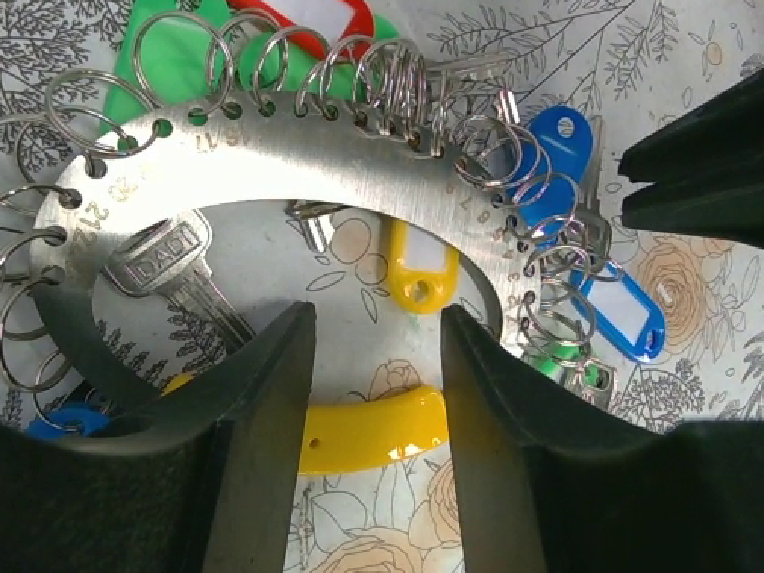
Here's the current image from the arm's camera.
**One person says the blue tag @ (x=73, y=414) is left of the yellow tag @ (x=423, y=266) in the camera view; another says right. Which word did the correct person use: right or left?**
left

**Nudging the blue tag @ (x=73, y=414) so it sits nearer the image's vertical centre line means moving it which way, left or right?**
right

